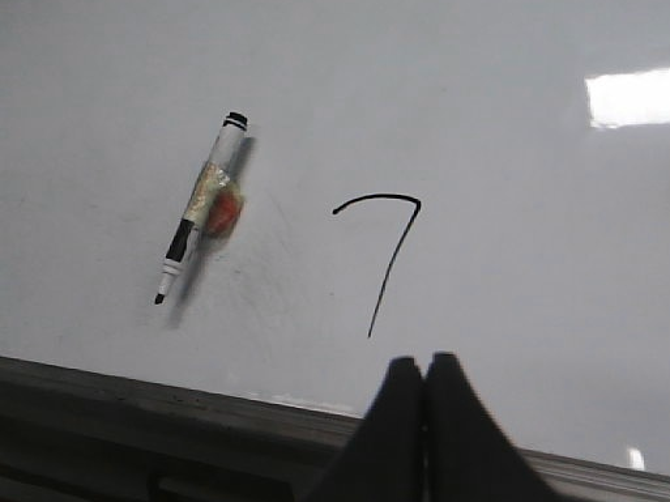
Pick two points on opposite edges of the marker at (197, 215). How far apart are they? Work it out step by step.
Actual span ≈ 13.7 cm
Edges: (156, 304), (244, 117)
Span in the image = √((244 − 156)² + (304 − 117)²) = 207 px
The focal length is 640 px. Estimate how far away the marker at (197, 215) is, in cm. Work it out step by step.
Distance = focal length × actual span ÷ span in the image = 640 × 13.7 ÷ 207 = 42.4 cm
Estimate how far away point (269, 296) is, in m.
0.407
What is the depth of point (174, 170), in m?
0.478
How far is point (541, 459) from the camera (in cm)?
31.2
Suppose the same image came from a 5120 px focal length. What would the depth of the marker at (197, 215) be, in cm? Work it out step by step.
Distance = focal length × actual span ÷ span in the image = 5120 × 13.7 ÷ 207 = 338.9 cm
